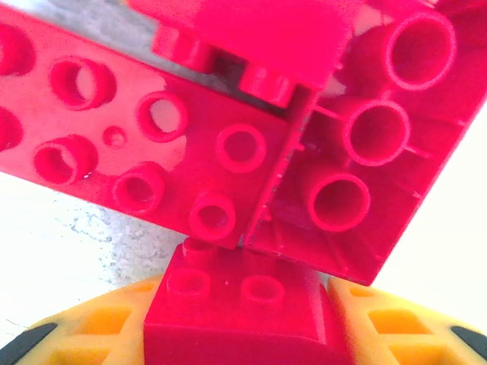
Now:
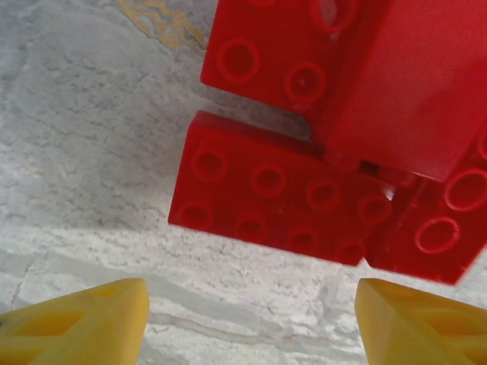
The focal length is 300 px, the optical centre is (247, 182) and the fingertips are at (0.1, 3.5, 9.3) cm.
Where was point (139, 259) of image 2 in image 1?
out of view
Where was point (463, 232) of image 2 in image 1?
[374, 201]
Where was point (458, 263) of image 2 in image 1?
[373, 251]
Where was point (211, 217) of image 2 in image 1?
out of view
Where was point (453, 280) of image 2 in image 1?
[366, 278]
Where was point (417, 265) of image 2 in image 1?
[316, 248]
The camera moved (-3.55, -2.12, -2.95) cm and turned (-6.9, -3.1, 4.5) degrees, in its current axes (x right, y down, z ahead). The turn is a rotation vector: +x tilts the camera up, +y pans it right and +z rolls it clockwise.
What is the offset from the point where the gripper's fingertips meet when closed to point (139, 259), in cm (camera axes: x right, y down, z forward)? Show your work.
In image 1: out of view, so can't triangulate
Estimated depth ≈ 11.9 cm
Right of the camera = (x - centre x) * depth / focal length = (139 - 247) * 11.9 / 300 = -4.3 cm
Down from the camera = (y - centre y) * depth / focal length = (259 - 182) * 11.9 / 300 = 3.1 cm
Offset = (right, down, depth) - fingertips = (-4.3, 3.1, 11.9) - (0.1, 3.5, 9.3) = (-4.4, -0.4, 2.6) cm
If I closed now, would that point be between the fingertips? no
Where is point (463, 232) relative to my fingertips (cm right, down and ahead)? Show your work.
In image 1: (374, 201)
Lens distortion: small
Without the rotation = (374, 201) rotated by (6.9, 3.1, -4.5) degrees = (394, 154)
Shift in y = 154 - 232 = -78 px
Pixels from centre = 154 - 182 = -28 px
Depth = (focal length * move down - pixels from centre * move ahead) / shift = (300 * (-2.12) - (-28) * (-2.95)) / (-78) = (-636 - 82.6) / (-78) = -718.6 / (-78) = 9.2 cm
Right of the camera = (x - centre x) * depth / focal length = (463 - 247) * 9.2 / 300 = 6.6 cm
Down from the camera = (y - centre y) * depth / focal length = (232 - 182) * 9.2 / 300 = 1.5 cm
Offset = (right, down, depth) - fingertips = (6.6, 1.5, 9.2) - (0.1, 3.5, 9.3) = (6.5, -2.0, -0.1) cm
If I closed now, would that point be between the fingertips? no
